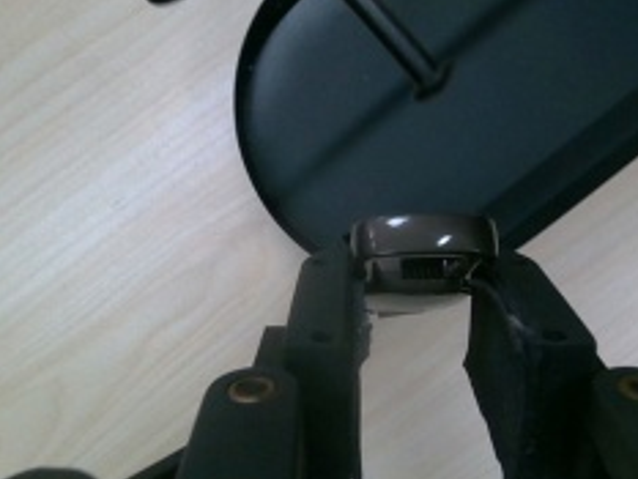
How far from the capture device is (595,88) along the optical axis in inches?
10.80

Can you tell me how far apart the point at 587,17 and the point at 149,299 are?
0.244 metres

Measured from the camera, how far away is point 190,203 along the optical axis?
0.923 feet

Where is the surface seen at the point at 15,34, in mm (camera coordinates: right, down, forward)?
(-133, -90, 273)

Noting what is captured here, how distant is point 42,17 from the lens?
0.272 meters

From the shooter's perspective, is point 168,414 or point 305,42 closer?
point 305,42

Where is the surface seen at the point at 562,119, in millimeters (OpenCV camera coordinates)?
(116, -57, 276)

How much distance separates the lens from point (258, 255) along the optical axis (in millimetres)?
284

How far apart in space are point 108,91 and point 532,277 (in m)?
0.234

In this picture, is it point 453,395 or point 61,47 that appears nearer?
point 61,47

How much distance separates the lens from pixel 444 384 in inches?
11.54

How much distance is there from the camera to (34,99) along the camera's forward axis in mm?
276

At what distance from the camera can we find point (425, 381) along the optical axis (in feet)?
0.961

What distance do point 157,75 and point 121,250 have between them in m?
0.082

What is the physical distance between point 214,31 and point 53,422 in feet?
0.662

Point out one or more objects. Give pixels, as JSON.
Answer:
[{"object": "post", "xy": [368, 12]}]

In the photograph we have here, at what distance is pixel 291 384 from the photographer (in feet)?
0.239
